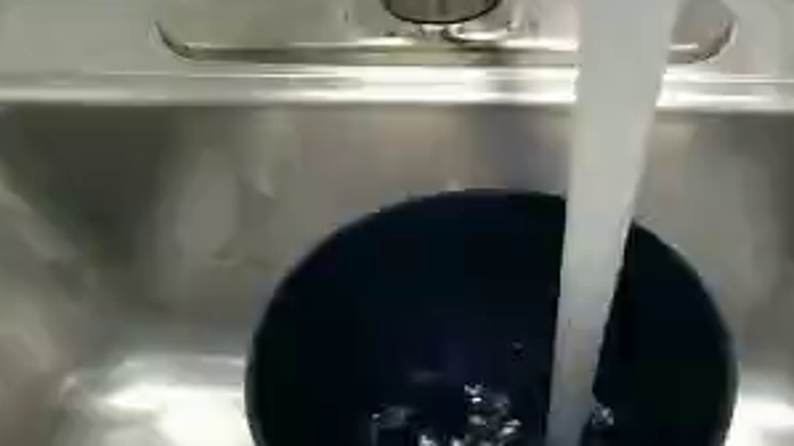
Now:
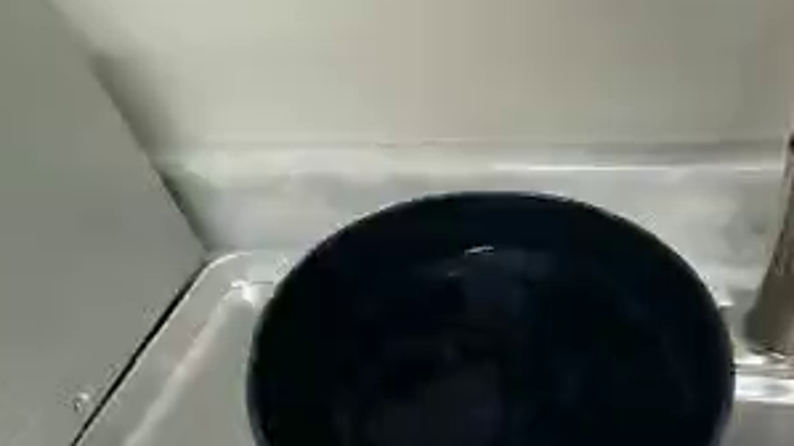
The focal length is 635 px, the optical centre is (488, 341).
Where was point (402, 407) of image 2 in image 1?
moved
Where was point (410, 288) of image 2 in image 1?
moved
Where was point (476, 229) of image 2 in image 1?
moved
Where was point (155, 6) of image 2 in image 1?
out of view
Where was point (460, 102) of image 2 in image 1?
out of view
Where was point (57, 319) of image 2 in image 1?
out of view
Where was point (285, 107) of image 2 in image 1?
out of view
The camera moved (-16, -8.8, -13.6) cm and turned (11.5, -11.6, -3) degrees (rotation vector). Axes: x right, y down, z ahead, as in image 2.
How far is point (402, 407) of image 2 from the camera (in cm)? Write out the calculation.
Match in image 1: it moved, so can't triangulate
Estimated depth ≈ 15.3 cm
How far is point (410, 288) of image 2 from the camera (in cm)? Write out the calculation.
Match in image 1: it moved, so can't triangulate
Estimated depth ≈ 13.9 cm
